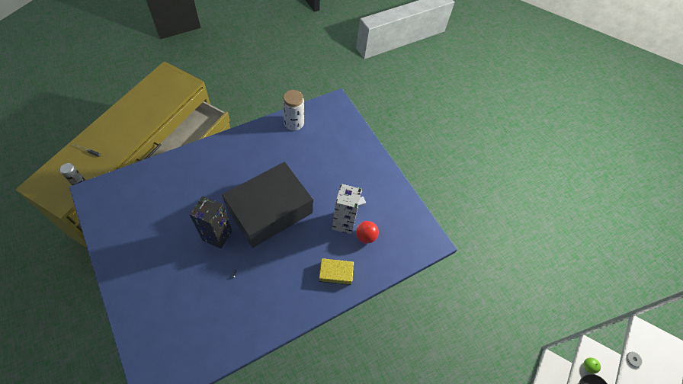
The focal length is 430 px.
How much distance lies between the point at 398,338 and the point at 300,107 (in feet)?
3.966

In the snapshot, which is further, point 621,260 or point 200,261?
point 621,260

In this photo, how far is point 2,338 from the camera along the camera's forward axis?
6.326 feet

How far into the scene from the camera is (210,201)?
1.237 m

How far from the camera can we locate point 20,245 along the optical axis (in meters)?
2.145

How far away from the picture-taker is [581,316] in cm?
218.4

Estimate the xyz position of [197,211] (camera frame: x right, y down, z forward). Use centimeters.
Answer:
(-40.6, 5.5, 121.9)

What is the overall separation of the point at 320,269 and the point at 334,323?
2.788ft

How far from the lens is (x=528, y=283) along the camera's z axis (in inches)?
88.67

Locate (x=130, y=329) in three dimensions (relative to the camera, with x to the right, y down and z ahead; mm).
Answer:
(-597, 389, 1221)

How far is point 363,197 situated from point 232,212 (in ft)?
1.462

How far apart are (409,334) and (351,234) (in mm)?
902

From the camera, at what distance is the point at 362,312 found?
210.9cm

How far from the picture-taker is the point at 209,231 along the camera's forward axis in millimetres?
1263

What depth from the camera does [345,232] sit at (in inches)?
55.88

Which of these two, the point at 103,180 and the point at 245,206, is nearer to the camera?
the point at 245,206

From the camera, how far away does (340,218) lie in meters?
1.340

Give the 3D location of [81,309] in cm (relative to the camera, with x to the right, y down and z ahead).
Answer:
(-121.3, 55.0, 201.6)

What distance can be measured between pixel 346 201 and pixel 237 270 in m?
0.403

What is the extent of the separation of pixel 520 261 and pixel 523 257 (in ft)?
0.115

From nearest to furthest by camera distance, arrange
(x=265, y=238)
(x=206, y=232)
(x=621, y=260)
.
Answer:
1. (x=206, y=232)
2. (x=265, y=238)
3. (x=621, y=260)

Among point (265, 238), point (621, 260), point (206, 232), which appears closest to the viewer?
point (206, 232)
